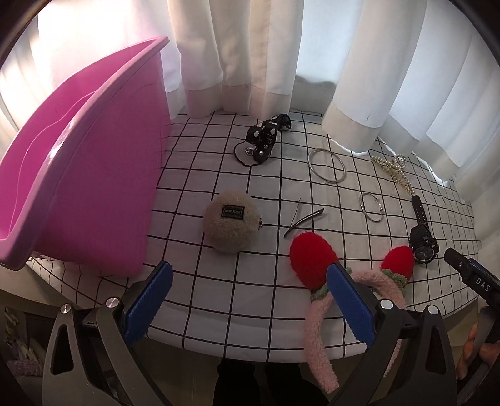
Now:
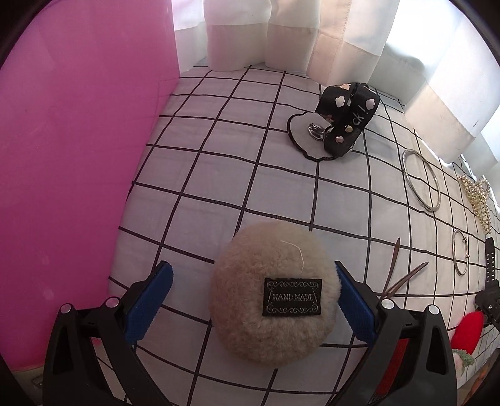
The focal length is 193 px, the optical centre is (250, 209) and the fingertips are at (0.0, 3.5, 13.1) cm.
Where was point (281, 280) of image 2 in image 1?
[229, 205]
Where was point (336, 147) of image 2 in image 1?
[260, 157]
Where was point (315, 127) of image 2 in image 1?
[249, 149]
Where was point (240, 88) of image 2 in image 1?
[208, 130]
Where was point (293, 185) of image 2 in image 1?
[237, 179]
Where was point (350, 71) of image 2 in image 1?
[273, 108]
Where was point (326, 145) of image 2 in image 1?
[255, 157]
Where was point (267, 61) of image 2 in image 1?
[224, 107]
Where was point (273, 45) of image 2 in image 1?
[227, 97]
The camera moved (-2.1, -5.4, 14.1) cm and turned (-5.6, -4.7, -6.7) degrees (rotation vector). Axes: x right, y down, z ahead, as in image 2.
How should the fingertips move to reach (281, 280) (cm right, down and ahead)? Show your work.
Match in image 1: (229, 205)
Lens distortion: small
Corrected for the turn = (229, 205) rotated by (5.6, 4.7, 6.7) degrees = (247, 185)
Disparity in y = 185 - 280 = -95 px
Pixels from centre = 185 - 209 = -24 px
Depth = (focal length × move down - pixels from centre × move ahead) / disparity = (193 × (-5.4) - (-24) × 14.1) / (-95) = (-1042.2 - (-338.4)) / (-95) = -703.8 / (-95) = 7.4 cm
Right of the camera ≈ 1.3 cm
Down from the camera ≈ 2.9 cm
From the fingertips = (right, down, depth) - fingertips = (1.3, 2.9, 7.4) - (0.0, 3.5, 13.1) = (1.3, -0.6, -5.7) cm
If I closed now, would that point be between the fingertips? no
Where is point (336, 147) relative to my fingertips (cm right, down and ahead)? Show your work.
Match in image 1: (260, 157)
Lens distortion: too large to triangulate
Estimated depth ≈ 14.1 cm
Right of the camera ≈ 7.0 cm
Down from the camera ≈ -5.0 cm
From the fingertips = (right, down, depth) - fingertips = (7.0, -5.0, 14.1) - (0.0, 3.5, 13.1) = (7.0, -8.5, 1.0) cm
If I closed now, would that point be between the fingertips? no
